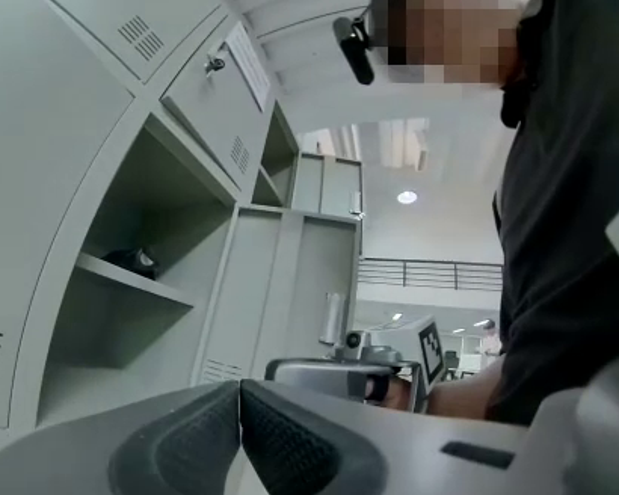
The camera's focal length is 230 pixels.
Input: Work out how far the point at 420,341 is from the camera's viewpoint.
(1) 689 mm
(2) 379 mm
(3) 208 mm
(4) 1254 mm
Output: 3
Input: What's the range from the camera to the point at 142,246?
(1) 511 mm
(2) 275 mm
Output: 1
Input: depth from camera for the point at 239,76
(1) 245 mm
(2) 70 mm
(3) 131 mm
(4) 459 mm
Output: 4
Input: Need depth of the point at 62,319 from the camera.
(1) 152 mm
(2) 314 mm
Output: 2
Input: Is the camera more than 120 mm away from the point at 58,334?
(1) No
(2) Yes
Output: 2
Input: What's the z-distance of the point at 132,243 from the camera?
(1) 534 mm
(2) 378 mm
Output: 1
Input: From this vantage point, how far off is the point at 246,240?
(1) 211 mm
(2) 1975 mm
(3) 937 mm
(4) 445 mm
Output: 4
